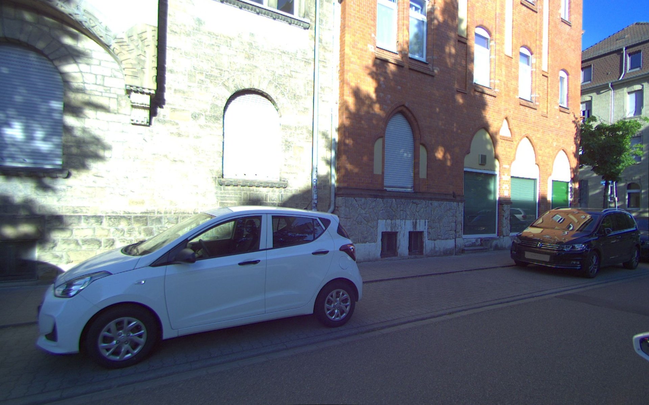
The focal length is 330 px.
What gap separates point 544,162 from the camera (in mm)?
14056

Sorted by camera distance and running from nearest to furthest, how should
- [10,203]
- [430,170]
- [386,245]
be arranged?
[10,203], [386,245], [430,170]

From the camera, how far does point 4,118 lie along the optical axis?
18.3ft

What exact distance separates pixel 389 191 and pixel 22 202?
7.76 metres

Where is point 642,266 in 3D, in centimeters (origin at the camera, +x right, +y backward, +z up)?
(880, -929, -166)

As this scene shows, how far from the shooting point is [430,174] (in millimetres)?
10157

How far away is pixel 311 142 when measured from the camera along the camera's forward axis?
8.12 meters

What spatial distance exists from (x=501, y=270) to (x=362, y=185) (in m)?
3.92

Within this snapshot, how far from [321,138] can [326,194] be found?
4.53 feet

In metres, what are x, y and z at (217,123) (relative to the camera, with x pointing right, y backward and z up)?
(-2.35, -7.16, 1.69)

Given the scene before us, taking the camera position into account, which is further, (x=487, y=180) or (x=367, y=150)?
(x=487, y=180)

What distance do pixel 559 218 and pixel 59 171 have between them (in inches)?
494

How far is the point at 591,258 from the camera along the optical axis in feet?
27.1

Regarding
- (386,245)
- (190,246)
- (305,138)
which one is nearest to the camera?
(190,246)

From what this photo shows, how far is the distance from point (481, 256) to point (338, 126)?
5603 mm

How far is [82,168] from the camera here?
5989 mm

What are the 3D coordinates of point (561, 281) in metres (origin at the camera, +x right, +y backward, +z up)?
(5.02, -7.13, -1.58)

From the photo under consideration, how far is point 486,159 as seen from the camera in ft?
39.6

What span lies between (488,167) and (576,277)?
5452 mm

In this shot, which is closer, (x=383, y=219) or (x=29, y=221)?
(x=29, y=221)

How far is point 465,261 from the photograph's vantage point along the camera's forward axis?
8886 millimetres

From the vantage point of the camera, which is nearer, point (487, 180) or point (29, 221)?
point (29, 221)

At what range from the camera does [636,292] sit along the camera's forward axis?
6325 millimetres
